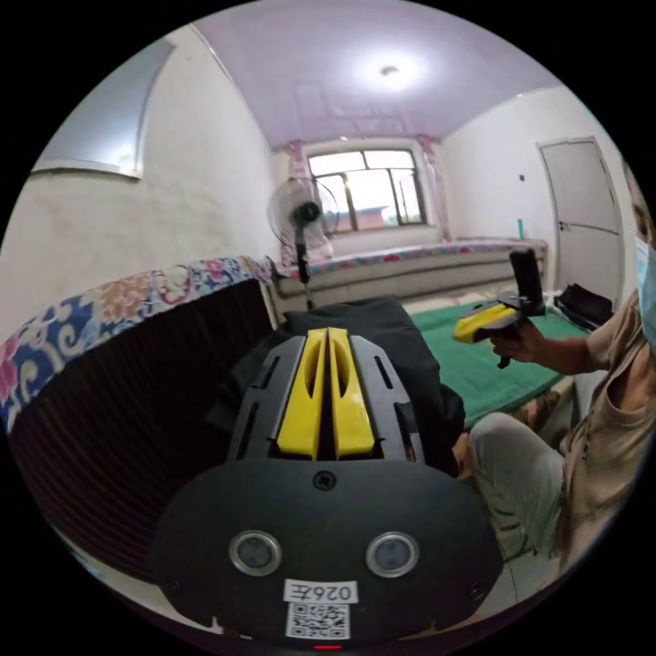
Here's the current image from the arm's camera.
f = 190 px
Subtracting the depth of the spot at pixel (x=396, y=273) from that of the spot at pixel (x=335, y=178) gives 3.4ft.
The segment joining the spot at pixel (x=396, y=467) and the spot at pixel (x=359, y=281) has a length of 6.4ft.
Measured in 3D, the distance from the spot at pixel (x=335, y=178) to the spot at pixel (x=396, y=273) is 8.5ft.
